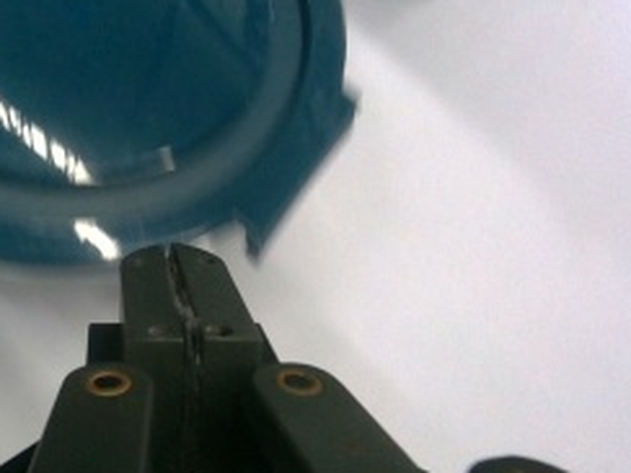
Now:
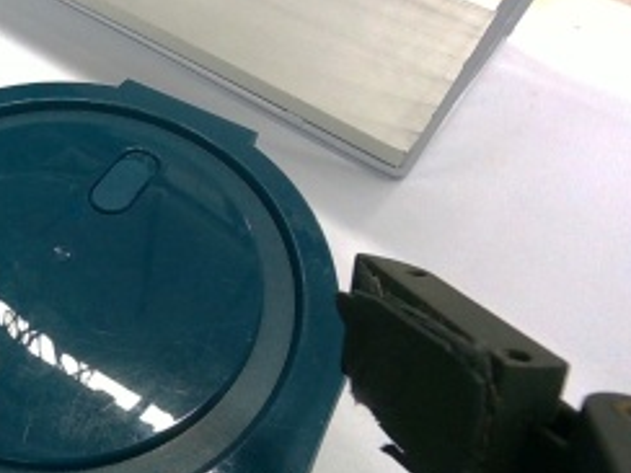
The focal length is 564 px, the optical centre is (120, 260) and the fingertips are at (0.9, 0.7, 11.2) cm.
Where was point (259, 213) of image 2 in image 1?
[289, 4]
